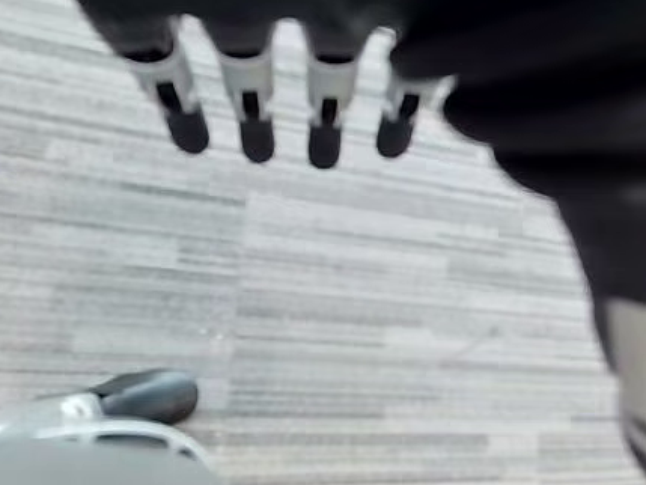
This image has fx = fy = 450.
Which is closer to where the photo was taken from, the point at x=609, y=115 or the point at x=24, y=91? Answer in a sentence.
=> For the point at x=609, y=115 versus the point at x=24, y=91, closer to the camera is the point at x=609, y=115.
From where this photo was taken, how far away is the point at x=38, y=95? Round it. Answer in a sentence.
=> The point at x=38, y=95 lies at roughly 0.60 meters from the camera.
Give me the range from the camera to the point at x=521, y=125. Round it. Answer in a sentence.
=> From the viewpoint of this photo, the point at x=521, y=125 is 0.06 meters away.
depth from camera for the point at x=473, y=300
Round it. Answer in a sentence.
=> Measured from the camera, the point at x=473, y=300 is 0.72 meters away.
